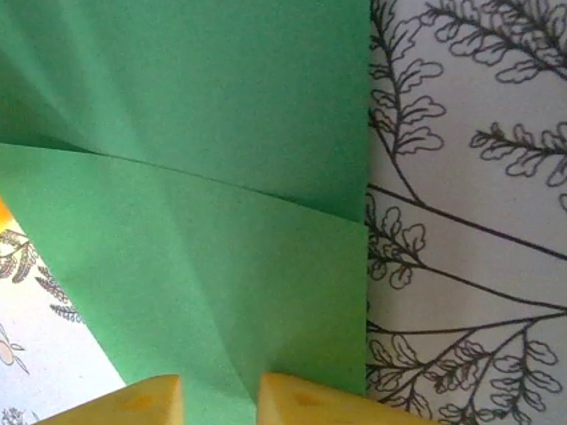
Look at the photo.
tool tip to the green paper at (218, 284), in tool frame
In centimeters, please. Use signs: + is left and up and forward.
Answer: [0.1, 2.0, 0.7]
